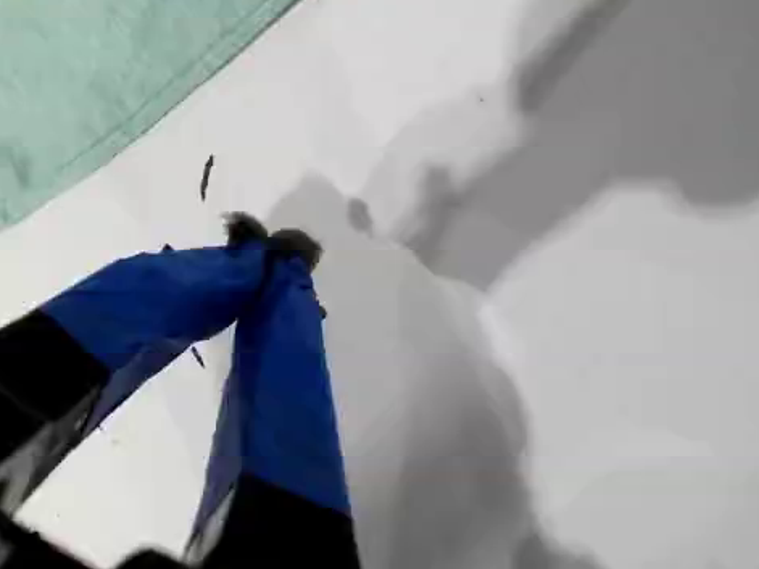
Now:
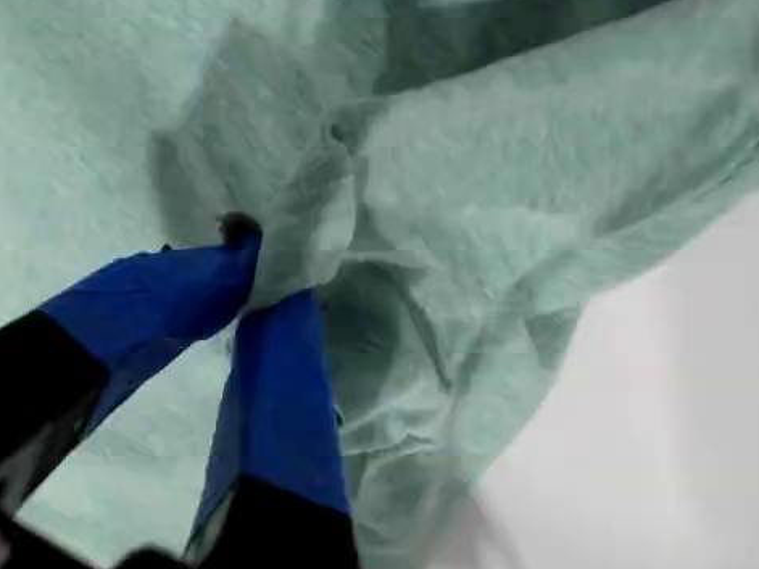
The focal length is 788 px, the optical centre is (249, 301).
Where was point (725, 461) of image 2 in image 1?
out of view
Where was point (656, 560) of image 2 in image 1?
out of view
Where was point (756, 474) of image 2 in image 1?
out of view
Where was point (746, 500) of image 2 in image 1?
out of view
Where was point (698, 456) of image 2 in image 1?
out of view
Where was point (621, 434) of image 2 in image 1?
out of view
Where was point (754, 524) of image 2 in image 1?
out of view
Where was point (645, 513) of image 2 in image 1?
out of view
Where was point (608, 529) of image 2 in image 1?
out of view
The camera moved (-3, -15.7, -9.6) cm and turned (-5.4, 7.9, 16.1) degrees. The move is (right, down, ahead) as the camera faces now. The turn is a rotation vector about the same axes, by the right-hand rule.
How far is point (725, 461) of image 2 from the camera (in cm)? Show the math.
Match in image 1: out of view, so can't triangulate
Depth by eye ≈ 18.0 cm
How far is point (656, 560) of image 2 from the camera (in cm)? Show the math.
Match in image 1: out of view, so can't triangulate
Depth by eye ≈ 19.5 cm
